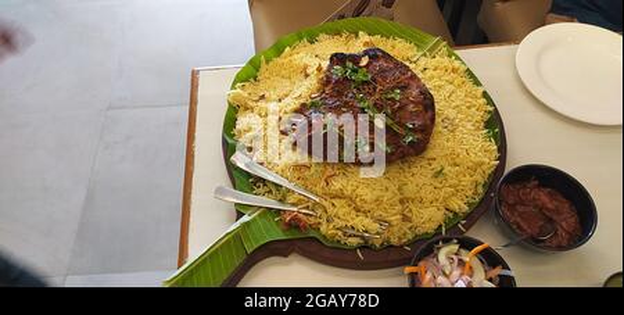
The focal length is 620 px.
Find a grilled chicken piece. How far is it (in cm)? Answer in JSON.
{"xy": [376, 97], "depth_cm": 71.7}
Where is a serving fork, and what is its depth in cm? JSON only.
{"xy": [284, 183], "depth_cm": 68.7}
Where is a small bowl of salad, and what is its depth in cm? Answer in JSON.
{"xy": [458, 265], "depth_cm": 60.5}
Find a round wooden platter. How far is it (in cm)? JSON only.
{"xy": [366, 253], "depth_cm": 65.8}
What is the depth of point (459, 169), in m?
0.701
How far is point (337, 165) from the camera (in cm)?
70.0
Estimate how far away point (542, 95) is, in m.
0.767
